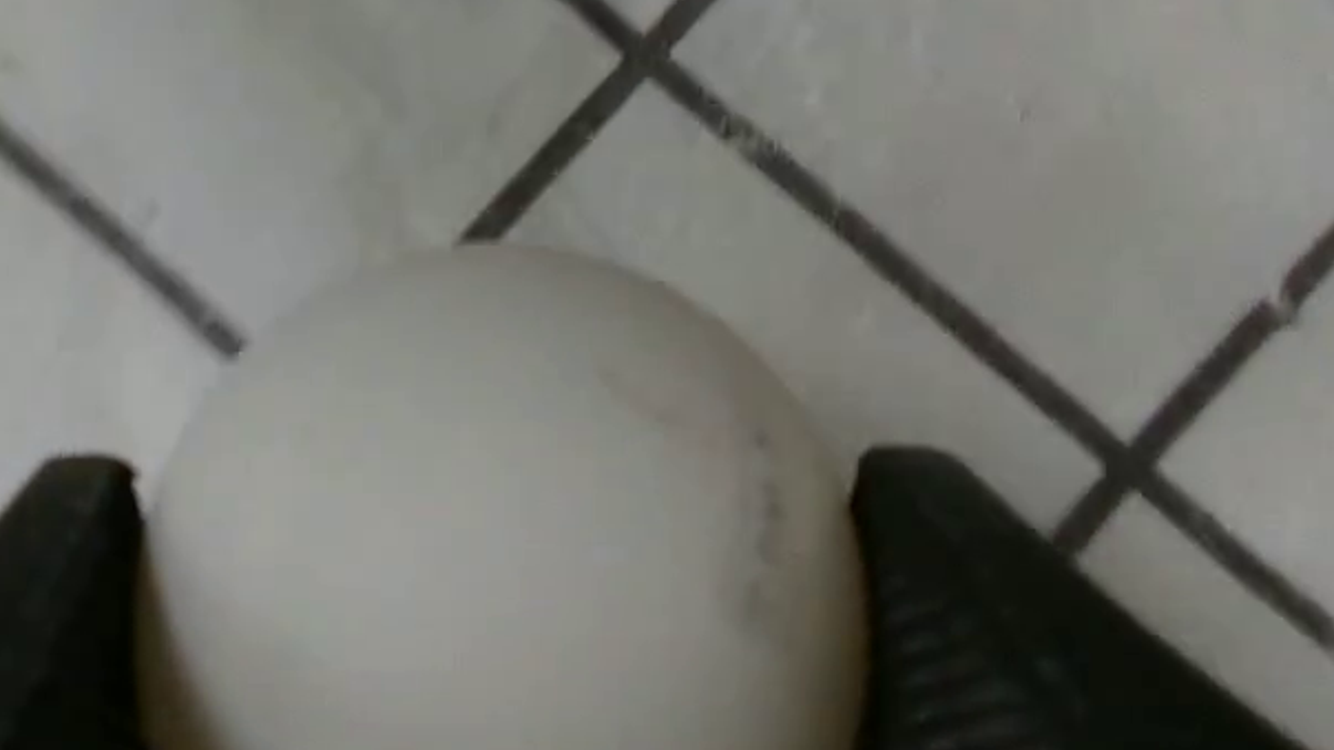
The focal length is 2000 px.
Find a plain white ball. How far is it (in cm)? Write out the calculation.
Pixel: (503, 600)
Endpoints: (147, 547), (852, 547)
Span in the image = 852 - 147 = 705 px
Real span ~ 3.8 cm
Distance from the camera = focal length * real span / span in the image = 2000 * 3.8 / 705 = 10.8 cm
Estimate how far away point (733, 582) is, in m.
0.103
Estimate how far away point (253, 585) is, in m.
0.104
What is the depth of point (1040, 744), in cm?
8.6
